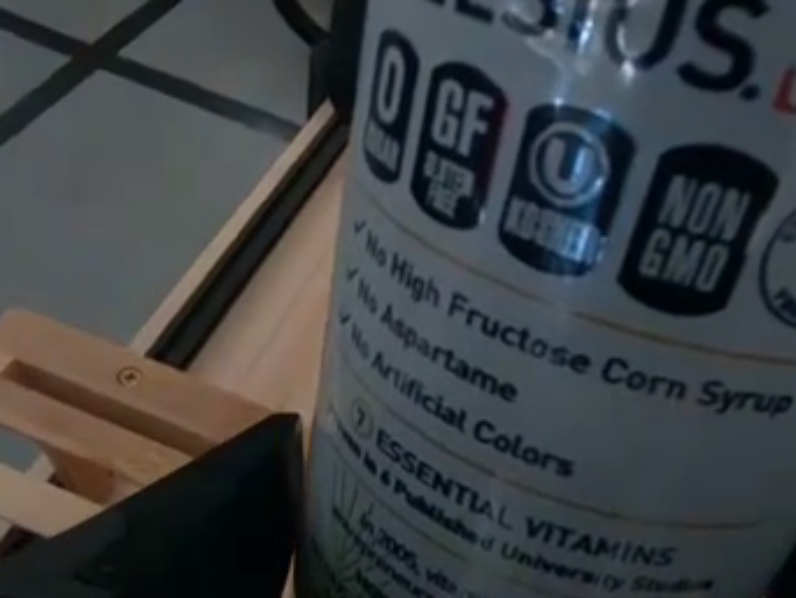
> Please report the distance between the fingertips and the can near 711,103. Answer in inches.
3 in, roughly.
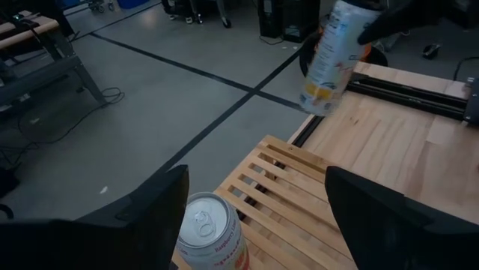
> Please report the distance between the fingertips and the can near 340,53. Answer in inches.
10 in, roughly.
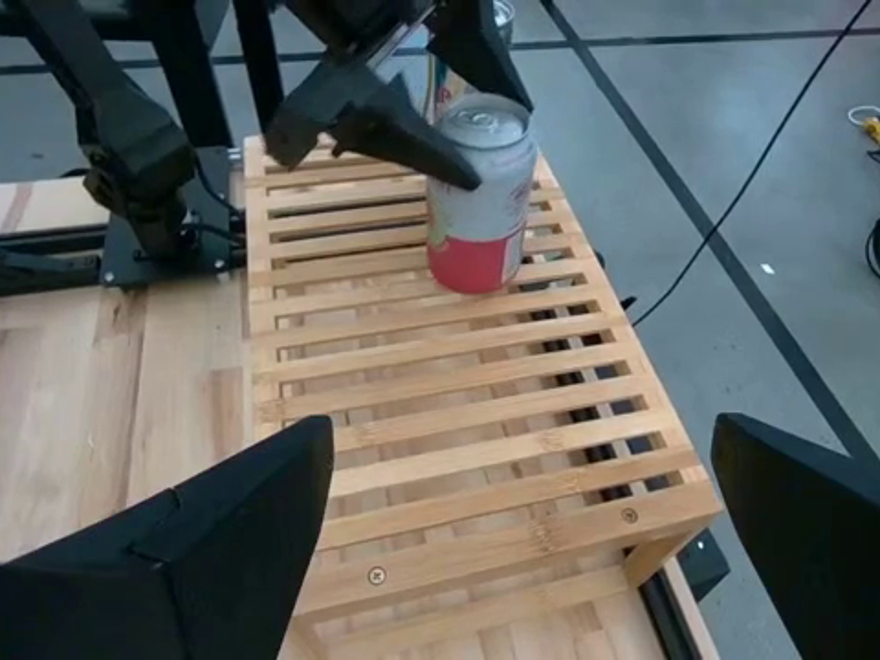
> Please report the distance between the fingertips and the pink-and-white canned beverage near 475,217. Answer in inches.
11 in, roughly.
